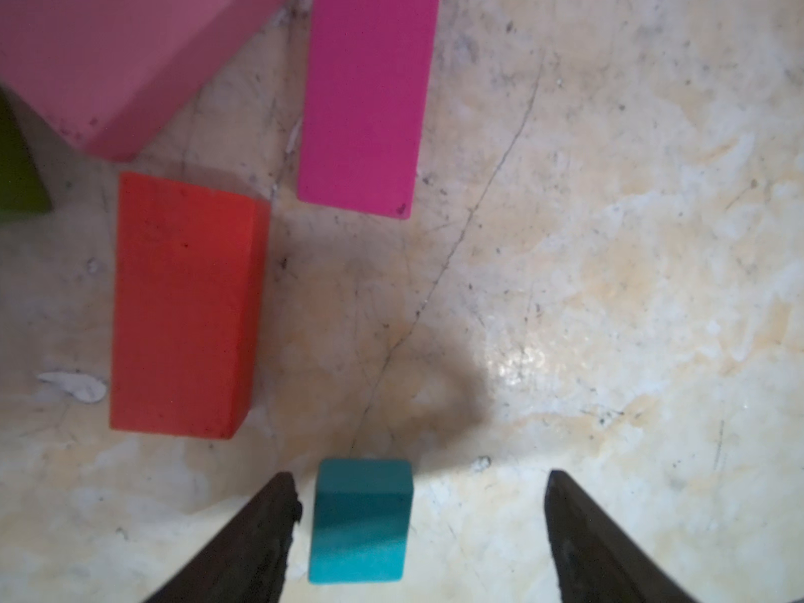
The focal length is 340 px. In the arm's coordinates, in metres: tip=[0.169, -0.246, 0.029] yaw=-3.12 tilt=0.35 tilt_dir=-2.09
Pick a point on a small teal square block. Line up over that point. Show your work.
Small teal square block: pixel (360, 522)
Where the gripper would land: (405, 444)
Gap right in the picture ≈ -0.016 m
Gap up in the picture ≈ -0.014 m
Picture right, in the arm's axes = (cos(yaw), sin(yaw)) = (cos(-3.12), sin(-3.12)) = (-1.000, -0.022)
Picture up, in the arm's axes = (-sin(yaw), cos(yaw)) = (0.022, -1.000)
Move = gap right · picture right + gap up · picture up = -0.016 · (-1.000, -0.022) + (-0.014) · (0.022, -1.000) = (0.016, 0.014) m
Goal = tip + move = (0.169, -0.246) + (0.016, 0.014) = (0.185, -0.232) m
Distance to move = √(0.016² + 0.014²) = 0.021 m
Lined up before the move (within 0.02 m)? 0.021 ≥ 0.02, so no
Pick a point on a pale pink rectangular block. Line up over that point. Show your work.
Pale pink rectangular block: pixel (102, 67)
Where the gripper would land: (405, 444)
Gap right in the picture ≈ -0.066 m
Gap up in the picture ≈ 0.098 m
Picture right, in the arm's axes = (cos(yaw), sin(yaw)) = (cos(-3.12), sin(-3.12)) = (-1.000, -0.022)
Picture up, in the arm's axes = (-sin(yaw), cos(yaw)) = (0.022, -1.000)
Move = gap right · picture right + gap up · picture up = -0.066 · (-1.000, -0.022) + 0.098 · (0.022, -1.000) = (0.068, -0.097) m
Goal = tip + move = (0.169, -0.246) + (0.068, -0.097) = (0.237, -0.343) m
Distance to move = √(0.068² + (-0.097)²) = 0.118 m
Lined up before the move (within 0.02 m)? 0.118 ≥ 0.02, so no
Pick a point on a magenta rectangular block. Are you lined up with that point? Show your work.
Magenta rectangular block: pixel (364, 104)
Where the gripper would land: (405, 444)
Gap right in the picture ≈ -0.012 m
Gap up in the picture ≈ 0.095 m
Picture right, in the arm's axes = (cos(yaw), sin(yaw)) = (cos(-3.12), sin(-3.12)) = (-1.000, -0.022)
Picture up, in the arm's axes = (-sin(yaw), cos(yaw)) = (0.022, -1.000)
Move = gap right · picture right + gap up · picture up = -0.012 · (-1.000, -0.022) + 0.095 · (0.022, -1.000) = (0.014, -0.095) m
Goal = tip + move = (0.169, -0.246) + (0.014, -0.095) = (0.183, -0.341) m
Distance to move = √(0.014² + (-0.095)²) = 0.096 m
Lined up (within 0.02 m)? 0.096 ≥ 0.02, so no
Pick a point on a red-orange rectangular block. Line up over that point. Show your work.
Red-orange rectangular block: pixel (187, 308)
Where the gripper would land: (405, 444)
Gap right in the picture ≈ -0.055 m
Gap up in the picture ≈ 0.050 m
Picture right, in the arm's axes = (cos(yaw), sin(yaw)) = (cos(-3.12), sin(-3.12)) = (-1.000, -0.022)
Picture up, in the arm's axes = (-sin(yaw), cos(yaw)) = (0.022, -1.000)
Move = gap right · picture right + gap up · picture up = -0.055 · (-1.000, -0.022) + 0.050 · (0.022, -1.000) = (0.056, -0.049) m
Goal = tip + move = (0.169, -0.246) + (0.056, -0.049) = (0.225, -0.295) m
Distance to move = √(0.056² + (-0.049)²) = 0.074 m
Lined up before the move (within 0.02 m)? 0.074 ≥ 0.02, so no
